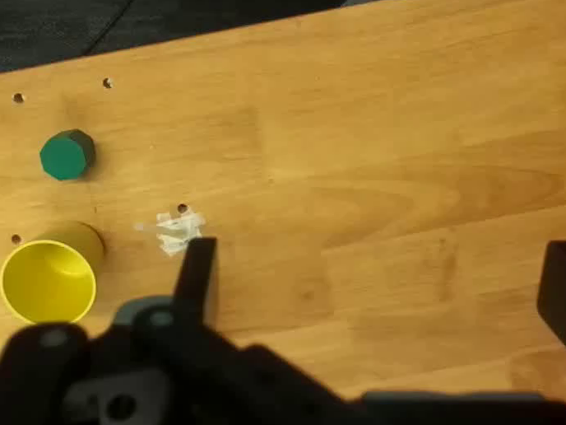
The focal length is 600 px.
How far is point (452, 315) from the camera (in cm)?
60.5
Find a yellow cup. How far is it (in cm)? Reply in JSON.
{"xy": [48, 278], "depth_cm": 55.6}
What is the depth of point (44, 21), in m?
1.203
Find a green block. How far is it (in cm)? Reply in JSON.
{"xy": [66, 152], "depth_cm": 51.0}
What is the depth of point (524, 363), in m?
0.619
